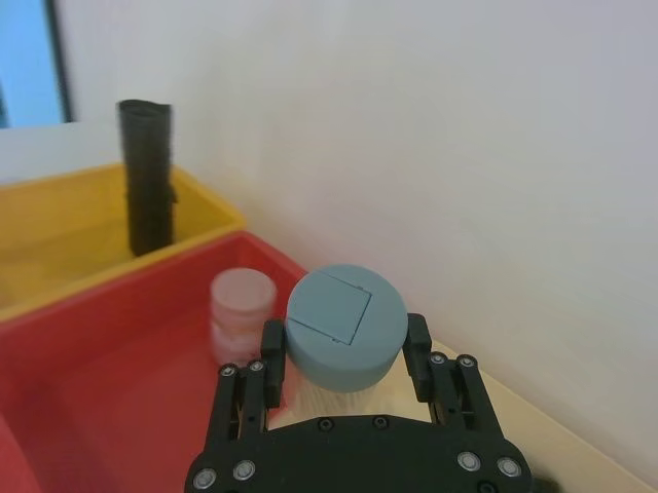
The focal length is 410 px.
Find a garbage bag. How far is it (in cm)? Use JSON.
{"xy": [145, 176], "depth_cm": 36.2}
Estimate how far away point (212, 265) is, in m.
0.378
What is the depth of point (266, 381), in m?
0.145
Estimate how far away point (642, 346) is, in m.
0.258
